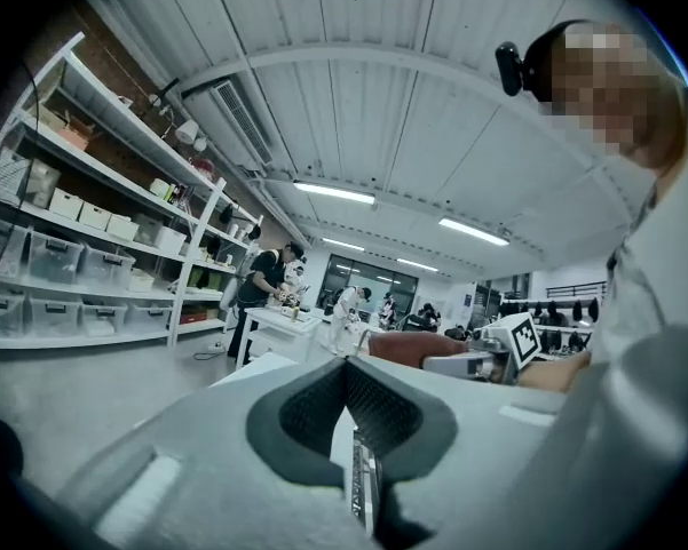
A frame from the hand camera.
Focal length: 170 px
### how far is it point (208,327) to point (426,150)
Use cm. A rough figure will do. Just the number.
363

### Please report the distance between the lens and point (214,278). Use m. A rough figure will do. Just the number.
2.26

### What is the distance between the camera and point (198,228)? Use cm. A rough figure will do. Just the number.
152

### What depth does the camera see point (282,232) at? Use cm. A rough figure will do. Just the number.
469

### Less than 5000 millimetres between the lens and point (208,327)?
yes

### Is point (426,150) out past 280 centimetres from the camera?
no

